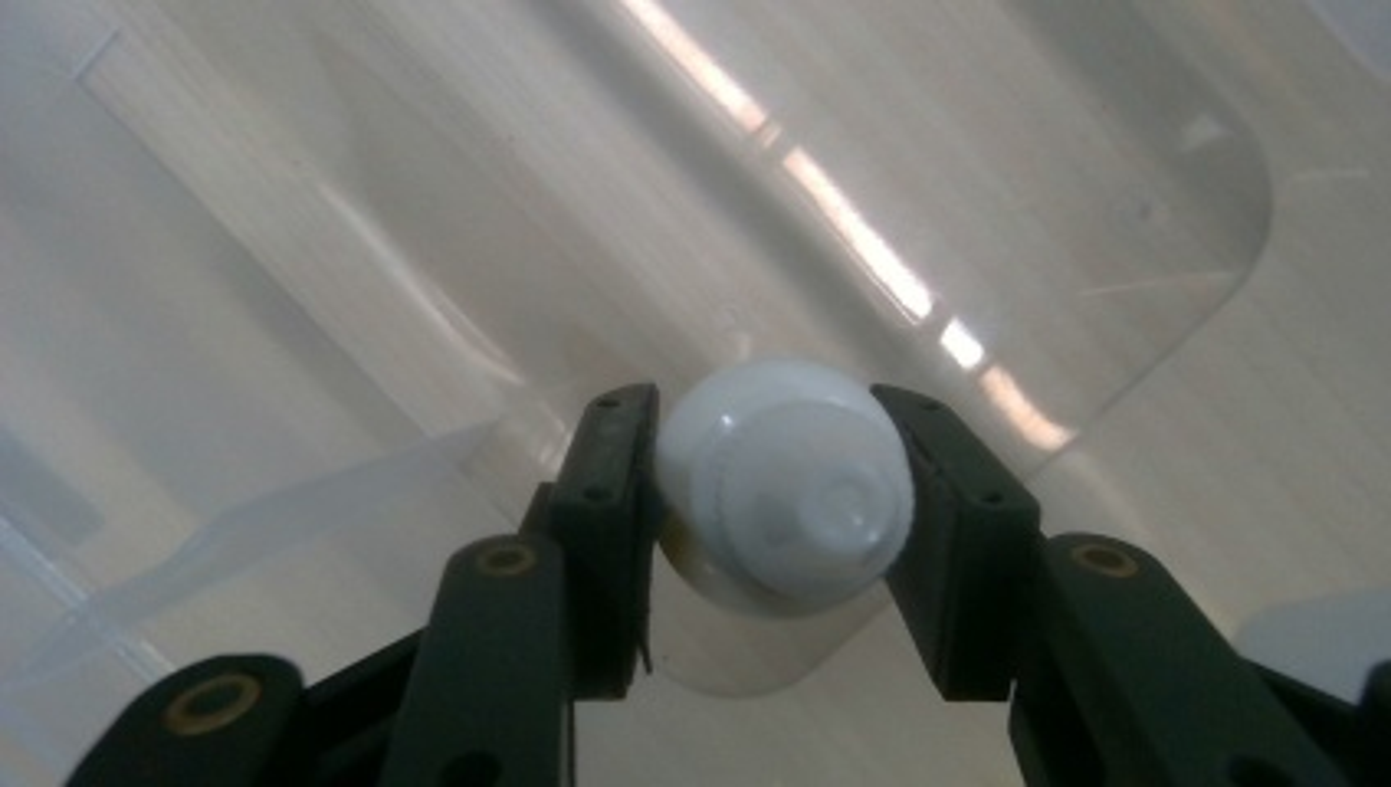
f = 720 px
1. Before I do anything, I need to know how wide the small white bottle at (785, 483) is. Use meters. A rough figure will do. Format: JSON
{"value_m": 0.03}
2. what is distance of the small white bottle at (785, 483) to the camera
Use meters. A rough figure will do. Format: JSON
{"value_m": 0.07}
